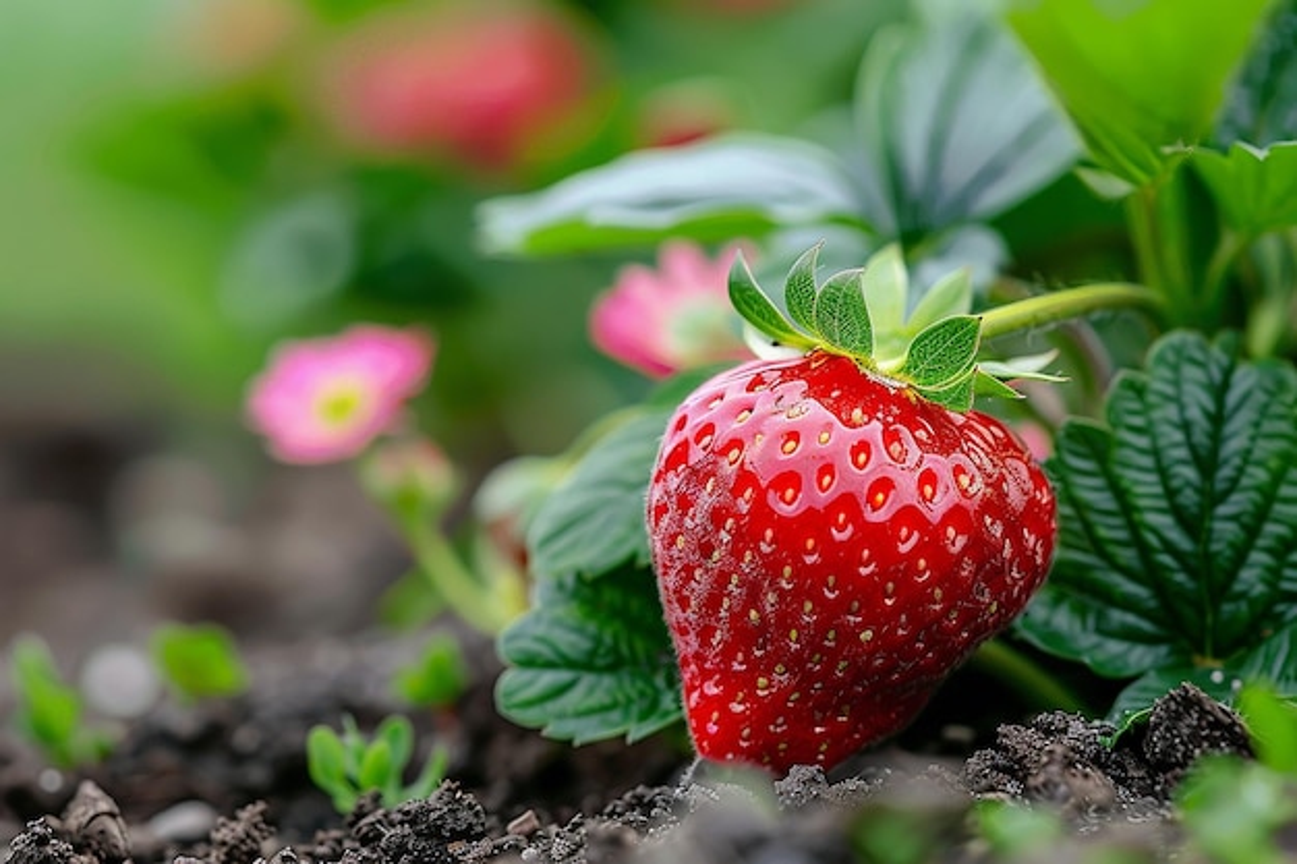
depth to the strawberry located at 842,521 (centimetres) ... 22.8
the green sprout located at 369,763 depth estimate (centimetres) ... 26.0
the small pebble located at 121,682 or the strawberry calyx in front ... strawberry calyx
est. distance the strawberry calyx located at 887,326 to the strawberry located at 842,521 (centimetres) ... 2.3
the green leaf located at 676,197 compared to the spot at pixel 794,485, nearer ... spot at pixel 794,485
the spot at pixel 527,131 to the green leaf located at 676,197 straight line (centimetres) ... 21.0
